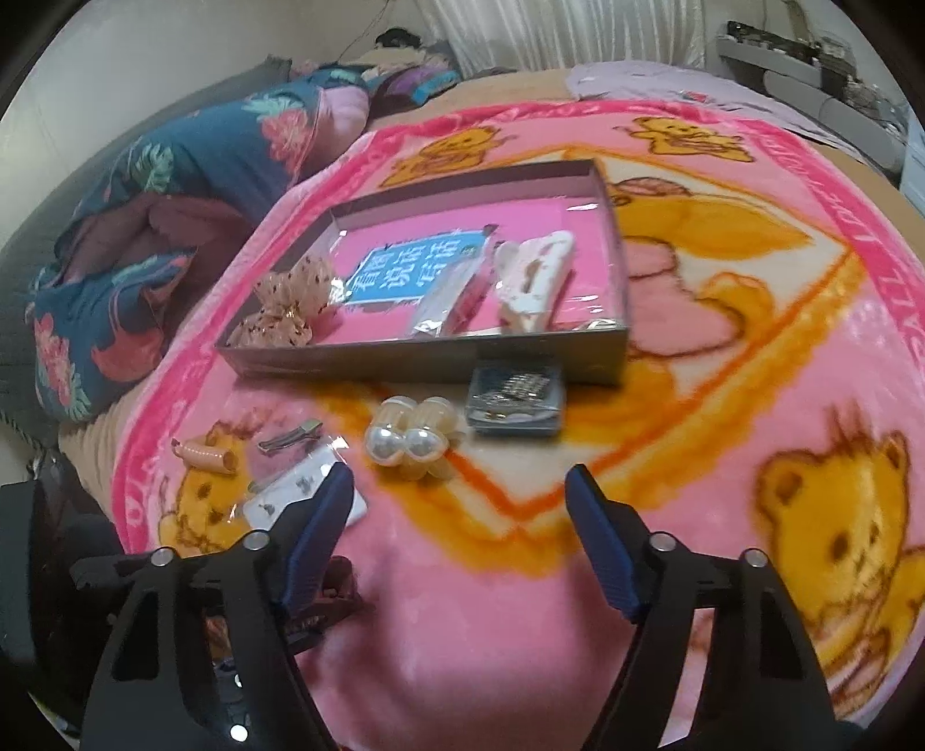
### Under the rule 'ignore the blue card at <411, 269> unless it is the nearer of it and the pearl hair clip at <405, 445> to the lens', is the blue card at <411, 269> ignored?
yes

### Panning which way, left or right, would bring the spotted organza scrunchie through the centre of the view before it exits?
left

